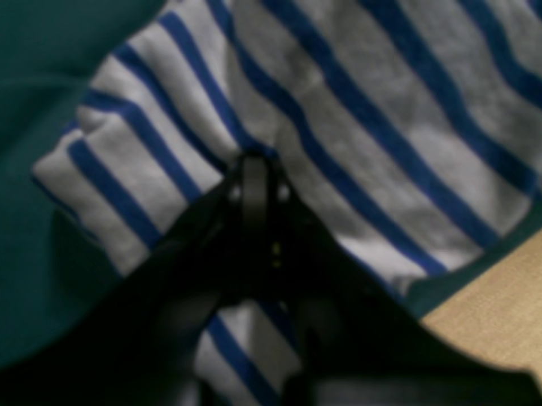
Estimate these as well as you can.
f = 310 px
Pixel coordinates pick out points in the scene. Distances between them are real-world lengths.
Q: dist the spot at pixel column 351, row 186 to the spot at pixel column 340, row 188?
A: ~0.4 centimeters
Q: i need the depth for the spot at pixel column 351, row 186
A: ~11.9 centimeters
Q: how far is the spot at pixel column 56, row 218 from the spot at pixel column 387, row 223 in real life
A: ~13.8 centimeters
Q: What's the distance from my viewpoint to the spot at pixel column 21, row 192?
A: ~12.5 centimeters
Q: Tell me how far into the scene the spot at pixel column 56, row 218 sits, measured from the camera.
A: ~12.7 centimeters
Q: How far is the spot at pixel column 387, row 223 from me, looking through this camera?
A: ~12.0 centimeters
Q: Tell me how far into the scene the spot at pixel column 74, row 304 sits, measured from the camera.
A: ~13.0 centimeters
